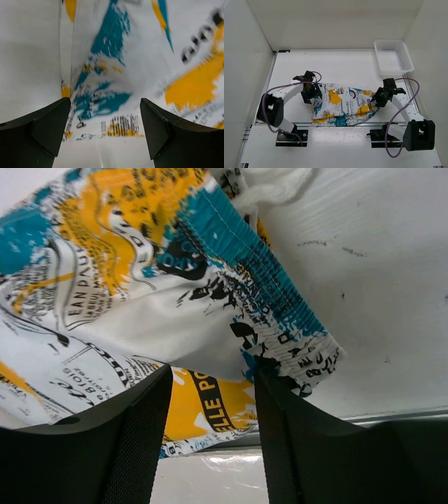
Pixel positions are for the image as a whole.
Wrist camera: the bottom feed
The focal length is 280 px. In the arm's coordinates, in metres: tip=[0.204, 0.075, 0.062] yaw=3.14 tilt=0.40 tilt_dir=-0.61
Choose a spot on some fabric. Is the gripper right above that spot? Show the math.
Fabric: pixel (133, 273)
Where the gripper would land: (213, 369)
Error right in the picture: about -0.053 m
Error up in the picture: about 0.041 m
Picture right, in the arm's axes = (cos(yaw), sin(yaw)) = (cos(3.14), sin(3.14)) = (-1.000, 0.002)
Picture up, in the arm's axes = (-sin(yaw), cos(yaw)) = (-0.002, -1.000)
Move = error right * picture right + error up * picture up = -0.053 * (-1.000, 0.002) + 0.041 * (-0.002, -1.000) = (0.053, -0.041) m
New position = tip + move = (0.204, 0.075) + (0.053, -0.041) = (0.257, 0.034) m
Length of the move = sqrt(0.053^2 + (-0.041)^2) = 0.067 m
Lined up (within 0.02 m)? 0.067 >= 0.02, so no
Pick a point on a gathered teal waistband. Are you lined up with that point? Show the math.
Gathered teal waistband: pixel (294, 332)
Where the gripper would land: (213, 369)
Error right in the picture: about 0.038 m
Error up in the picture: about 0.026 m
Picture right, in the arm's axes = (cos(yaw), sin(yaw)) = (cos(3.14), sin(3.14)) = (-1.000, 0.002)
Picture up, in the arm's axes = (-sin(yaw), cos(yaw)) = (-0.002, -1.000)
Move = error right * picture right + error up * picture up = 0.038 * (-1.000, 0.002) + 0.026 * (-0.002, -1.000) = (-0.038, -0.026) m
New position = tip + move = (0.204, 0.075) + (-0.038, -0.026) = (0.166, 0.049) m
Length of the move = sqrt((-0.038)^2 + (-0.026)^2) = 0.046 m
Lined up (within 0.02 m)? 0.046 >= 0.02, so no
